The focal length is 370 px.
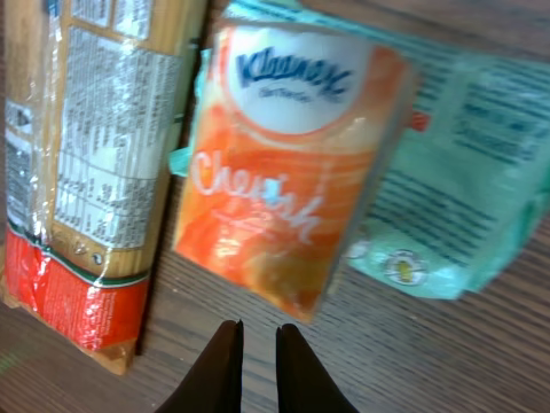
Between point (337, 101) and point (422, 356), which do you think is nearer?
point (337, 101)

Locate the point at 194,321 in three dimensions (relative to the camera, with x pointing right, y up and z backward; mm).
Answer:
(-41, -58, -187)

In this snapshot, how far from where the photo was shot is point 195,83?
0.475 feet

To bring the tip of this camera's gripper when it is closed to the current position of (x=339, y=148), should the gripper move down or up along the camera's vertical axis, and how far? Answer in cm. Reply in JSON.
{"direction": "up", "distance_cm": 4.8}

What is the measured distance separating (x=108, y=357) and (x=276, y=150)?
0.498ft

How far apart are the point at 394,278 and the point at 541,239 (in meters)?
0.05

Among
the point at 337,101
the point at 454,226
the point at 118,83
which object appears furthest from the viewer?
the point at 118,83

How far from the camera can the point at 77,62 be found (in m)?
0.13

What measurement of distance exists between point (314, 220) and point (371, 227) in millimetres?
31

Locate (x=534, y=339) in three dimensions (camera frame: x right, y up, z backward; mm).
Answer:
(91, -47, -133)

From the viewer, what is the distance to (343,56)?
0.09 meters

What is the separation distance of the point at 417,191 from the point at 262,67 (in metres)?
0.06

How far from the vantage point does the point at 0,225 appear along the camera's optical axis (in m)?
0.22

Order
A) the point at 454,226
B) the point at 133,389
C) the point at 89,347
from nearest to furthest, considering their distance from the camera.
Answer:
the point at 454,226, the point at 89,347, the point at 133,389

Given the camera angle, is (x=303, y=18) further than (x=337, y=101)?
Yes

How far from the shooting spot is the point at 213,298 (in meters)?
0.18

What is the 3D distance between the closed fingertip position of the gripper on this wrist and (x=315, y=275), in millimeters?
23

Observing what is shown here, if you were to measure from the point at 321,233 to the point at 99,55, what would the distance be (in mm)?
101

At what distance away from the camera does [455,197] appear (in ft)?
0.35

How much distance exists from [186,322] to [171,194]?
2.68 inches

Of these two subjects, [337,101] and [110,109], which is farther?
[110,109]

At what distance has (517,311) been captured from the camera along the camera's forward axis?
0.13 m

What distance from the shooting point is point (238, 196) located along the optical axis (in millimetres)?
101

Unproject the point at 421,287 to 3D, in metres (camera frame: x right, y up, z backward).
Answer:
(0.046, -0.025, -0.118)

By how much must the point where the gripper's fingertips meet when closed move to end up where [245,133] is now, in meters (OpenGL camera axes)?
(-0.004, 0.053, -0.001)

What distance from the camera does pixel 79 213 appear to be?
154mm

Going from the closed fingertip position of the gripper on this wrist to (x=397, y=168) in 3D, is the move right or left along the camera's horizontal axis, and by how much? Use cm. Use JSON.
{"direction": "right", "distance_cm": 4.0}
